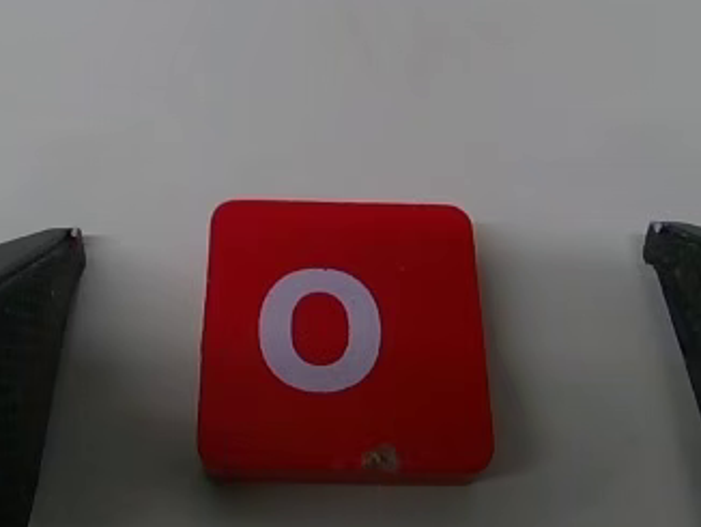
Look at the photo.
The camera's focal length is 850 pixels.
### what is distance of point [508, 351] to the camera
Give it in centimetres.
About 10.9 cm.

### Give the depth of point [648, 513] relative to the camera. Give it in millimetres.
Its depth is about 102 mm.

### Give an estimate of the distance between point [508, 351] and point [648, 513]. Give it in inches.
I get 0.9 in.

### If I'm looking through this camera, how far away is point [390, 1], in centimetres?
Somewhere near 13.0 cm.

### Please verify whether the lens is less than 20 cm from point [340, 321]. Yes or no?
yes

